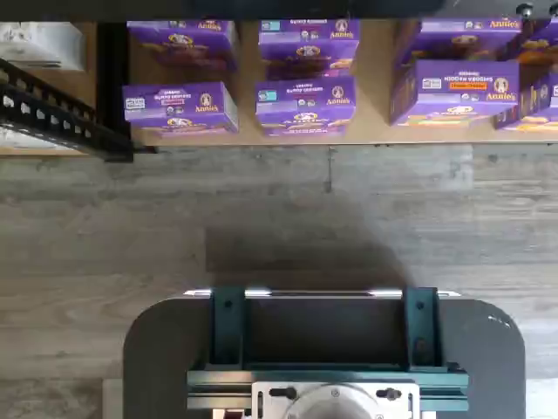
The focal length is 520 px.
camera-to-spot at (470, 360) distance (meters): 0.669
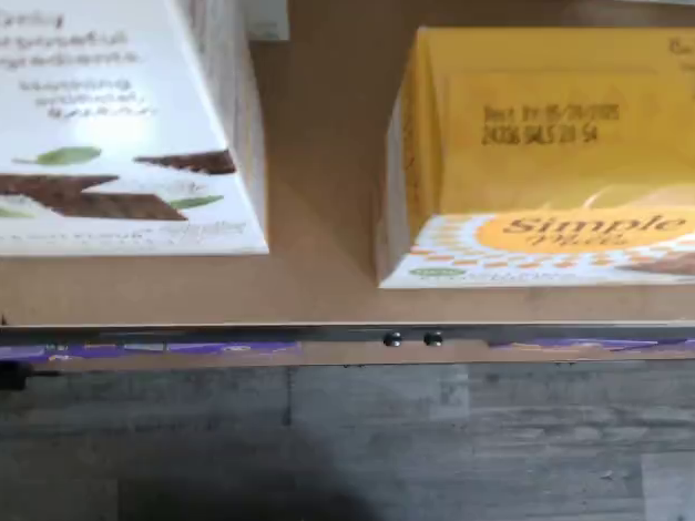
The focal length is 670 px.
camera-to-spot at (136, 83) distance (meters): 0.118
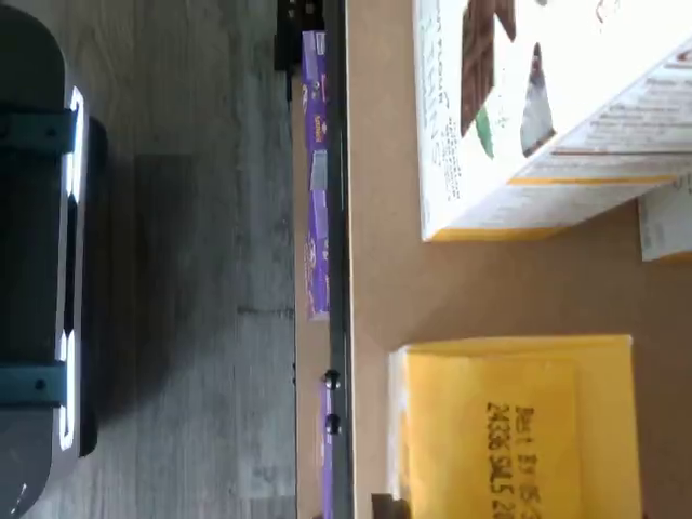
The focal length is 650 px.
camera-to-spot at (170, 467) distance (meters): 0.933
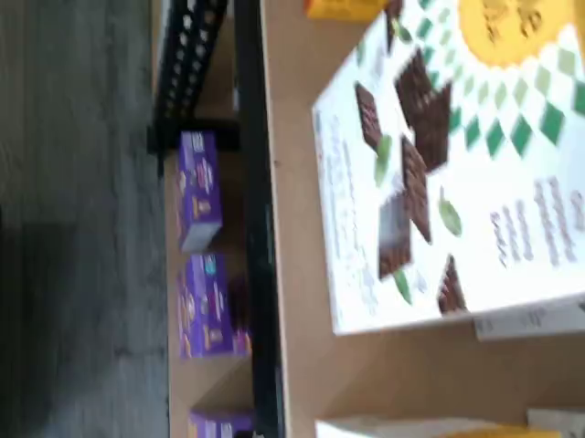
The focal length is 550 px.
camera-to-spot at (272, 350) distance (meters): 0.335
